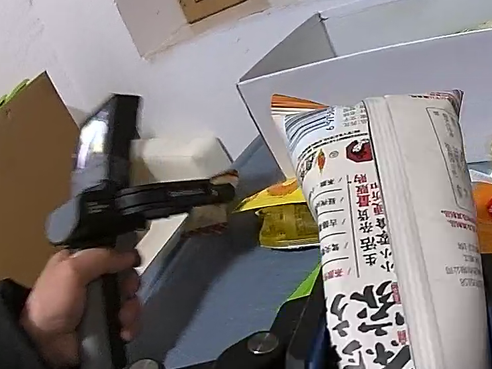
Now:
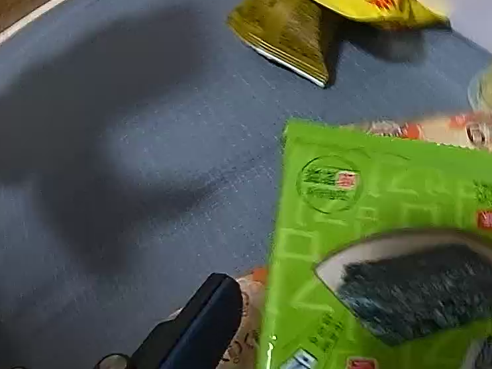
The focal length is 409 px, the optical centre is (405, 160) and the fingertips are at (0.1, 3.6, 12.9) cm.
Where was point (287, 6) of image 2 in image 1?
[289, 214]
